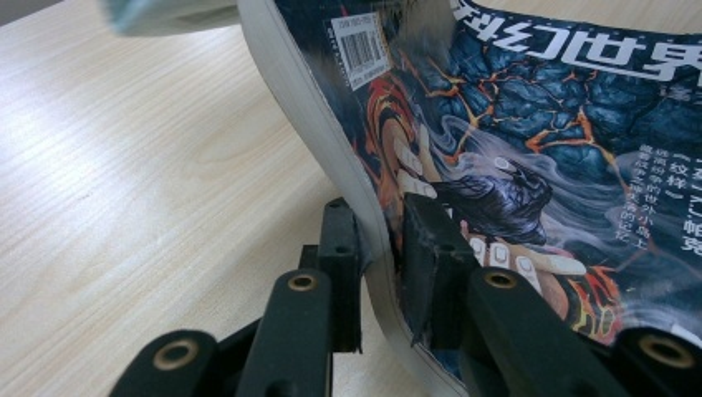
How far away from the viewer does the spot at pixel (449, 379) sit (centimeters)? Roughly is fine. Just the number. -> 10
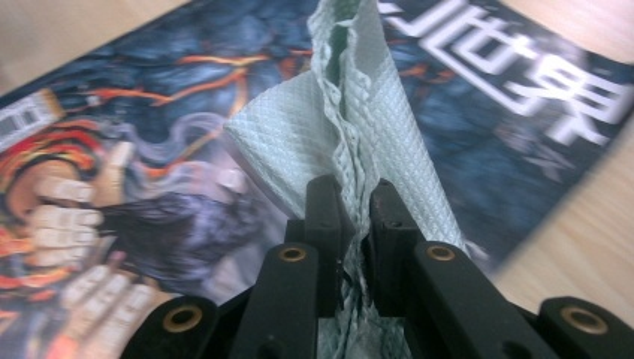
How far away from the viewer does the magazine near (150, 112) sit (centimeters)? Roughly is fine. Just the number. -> 14
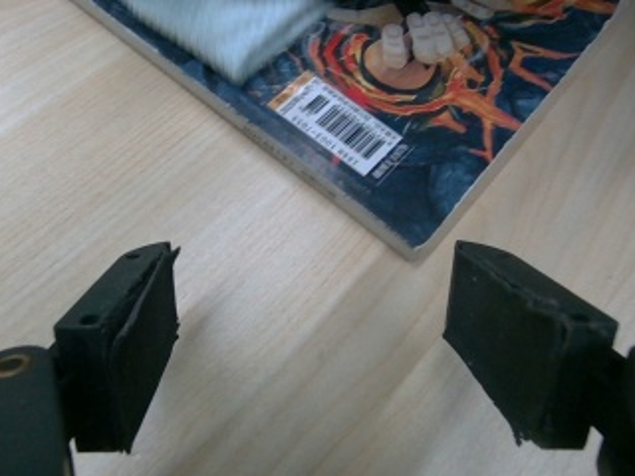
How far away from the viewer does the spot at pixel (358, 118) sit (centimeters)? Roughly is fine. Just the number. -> 14
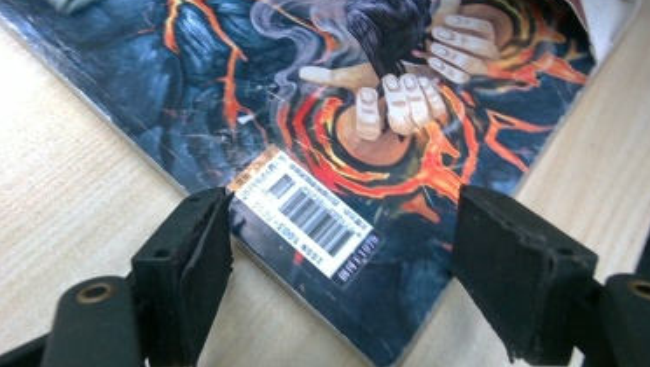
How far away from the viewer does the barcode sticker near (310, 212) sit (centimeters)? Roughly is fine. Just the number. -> 11
